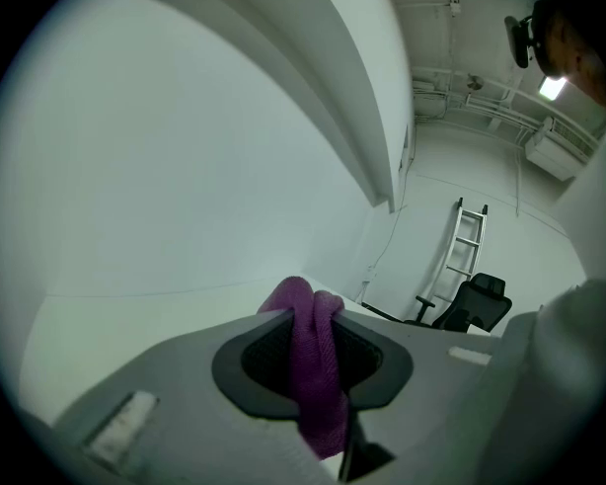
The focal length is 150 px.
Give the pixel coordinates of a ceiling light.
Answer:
(552, 86)

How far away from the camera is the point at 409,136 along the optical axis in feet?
4.036

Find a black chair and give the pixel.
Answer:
(477, 302)

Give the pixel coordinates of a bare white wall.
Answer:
(185,165)

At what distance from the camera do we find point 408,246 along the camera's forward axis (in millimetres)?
1679

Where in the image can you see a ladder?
(469, 246)

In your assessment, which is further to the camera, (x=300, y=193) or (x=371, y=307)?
(x=371, y=307)

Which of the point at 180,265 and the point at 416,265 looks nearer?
the point at 180,265

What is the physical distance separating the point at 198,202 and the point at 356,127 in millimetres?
648

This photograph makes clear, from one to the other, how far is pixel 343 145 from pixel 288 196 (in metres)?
0.375

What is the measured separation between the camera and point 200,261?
287mm

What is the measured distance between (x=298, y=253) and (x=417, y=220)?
1.849m

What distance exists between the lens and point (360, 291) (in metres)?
1.813

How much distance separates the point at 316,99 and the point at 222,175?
14.74 inches

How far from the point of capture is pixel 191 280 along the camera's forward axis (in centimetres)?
28.2

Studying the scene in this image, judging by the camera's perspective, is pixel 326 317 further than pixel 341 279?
No

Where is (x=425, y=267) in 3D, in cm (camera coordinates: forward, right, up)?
(156.1, 155.2, -33.2)

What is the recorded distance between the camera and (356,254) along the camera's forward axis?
1.404 metres

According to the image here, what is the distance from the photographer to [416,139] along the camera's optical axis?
61.03 inches

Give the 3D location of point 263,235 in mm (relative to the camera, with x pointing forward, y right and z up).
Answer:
(405, -111, 19)

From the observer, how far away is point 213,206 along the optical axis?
269mm
